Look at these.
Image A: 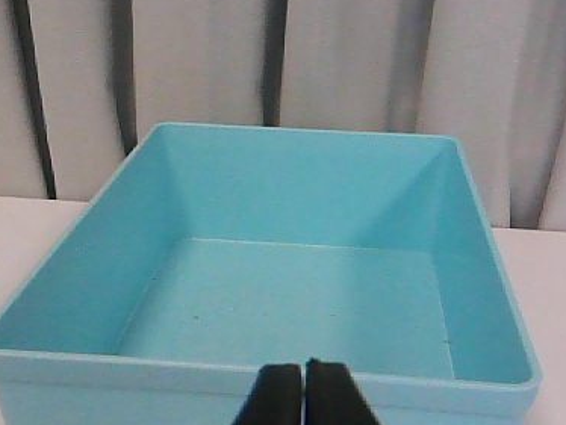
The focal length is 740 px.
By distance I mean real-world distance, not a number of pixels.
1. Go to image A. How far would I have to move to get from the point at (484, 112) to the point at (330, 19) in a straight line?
149 mm.
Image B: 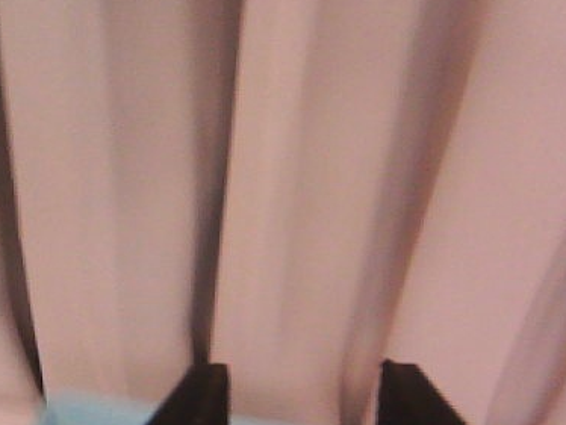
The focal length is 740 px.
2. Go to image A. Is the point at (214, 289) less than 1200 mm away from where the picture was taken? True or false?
True.
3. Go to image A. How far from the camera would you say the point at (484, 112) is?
617 mm.
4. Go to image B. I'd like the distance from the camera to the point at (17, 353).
567 mm.
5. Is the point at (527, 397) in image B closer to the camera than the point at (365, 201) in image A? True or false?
True.
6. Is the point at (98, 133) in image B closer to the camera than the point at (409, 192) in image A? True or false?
True.
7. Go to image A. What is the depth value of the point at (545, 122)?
641 mm.
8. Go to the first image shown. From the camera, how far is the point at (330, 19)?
596 mm.
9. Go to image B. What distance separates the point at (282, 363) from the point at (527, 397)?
179 mm.
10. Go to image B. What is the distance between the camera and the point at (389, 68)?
380 mm.
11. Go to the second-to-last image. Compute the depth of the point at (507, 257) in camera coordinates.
616 mm.
